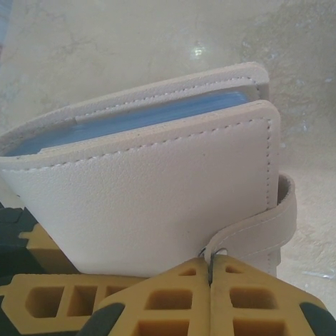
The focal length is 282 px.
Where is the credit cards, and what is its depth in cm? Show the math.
Pixel: (120, 121)
Edges: (16, 146), (244, 93)
Span in pixels = sqrt((244 - 16)^2 + (146 - 93)^2) = 234 px
True span ≈ 6.6 cm
Distance from the camera = focal length * true span / span in pixels = 282 * 6.6 / 234 = 8.0 cm
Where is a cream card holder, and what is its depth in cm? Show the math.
Pixel: (156, 185)
Edges: (35, 217), (278, 164)
Span in pixels = sqrt((278 - 35)^2 + (217 - 164)^2) = 249 px
True span ≈ 7.1 cm
Distance from the camera = focal length * true span / span in pixels = 282 * 7.1 / 249 = 8.0 cm
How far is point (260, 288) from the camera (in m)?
0.071
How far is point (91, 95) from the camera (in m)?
0.395
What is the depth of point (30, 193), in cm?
7.2
